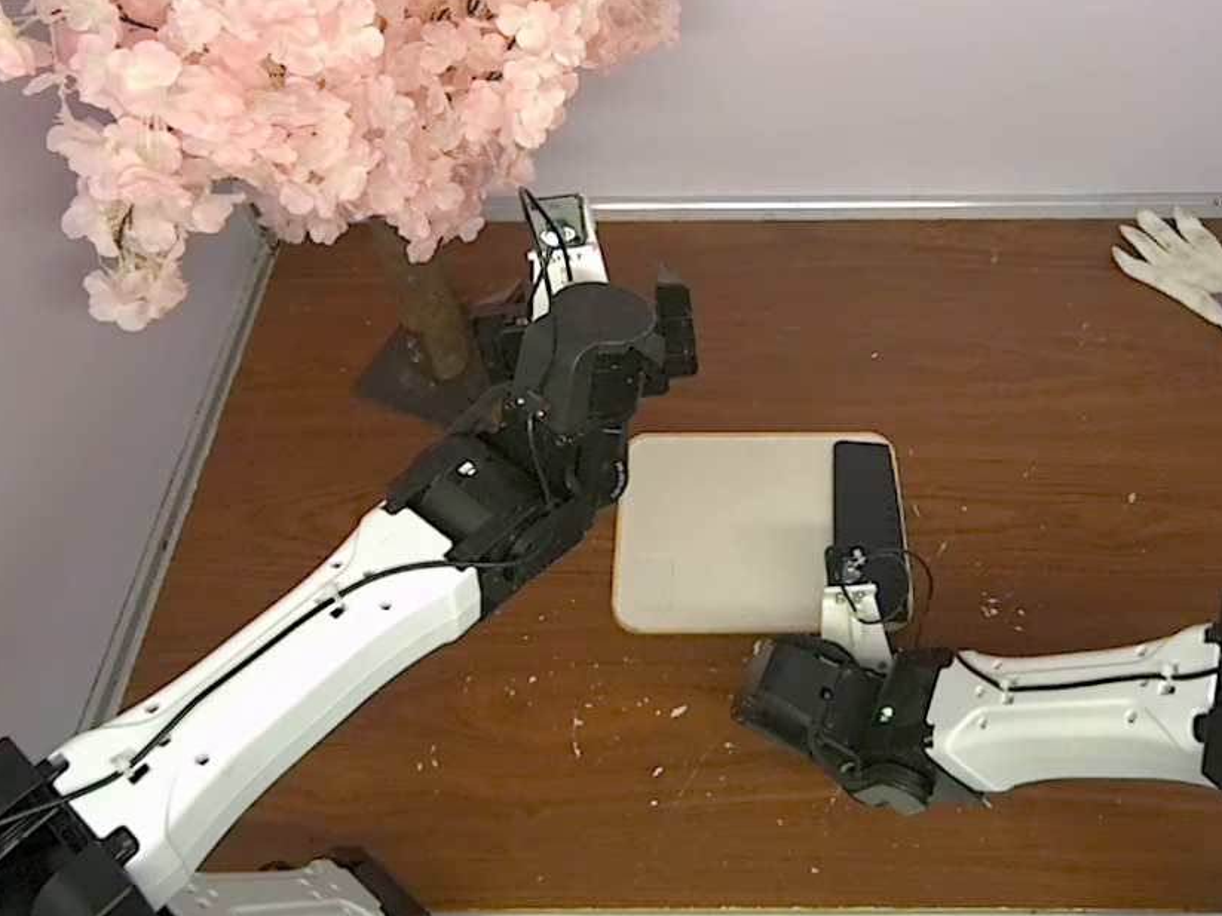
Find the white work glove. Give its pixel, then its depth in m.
(1179, 263), 1.179 m
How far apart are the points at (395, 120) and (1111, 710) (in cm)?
54.9
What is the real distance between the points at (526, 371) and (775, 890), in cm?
48.6
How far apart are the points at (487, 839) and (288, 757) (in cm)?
40.7
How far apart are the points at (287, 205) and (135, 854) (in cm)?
41.6
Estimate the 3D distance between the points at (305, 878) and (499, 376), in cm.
31.4
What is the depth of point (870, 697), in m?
0.688
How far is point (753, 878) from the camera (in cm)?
79.6
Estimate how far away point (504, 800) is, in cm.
84.0
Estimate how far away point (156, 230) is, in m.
0.749
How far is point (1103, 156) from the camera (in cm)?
126.2
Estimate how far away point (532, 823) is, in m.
0.827
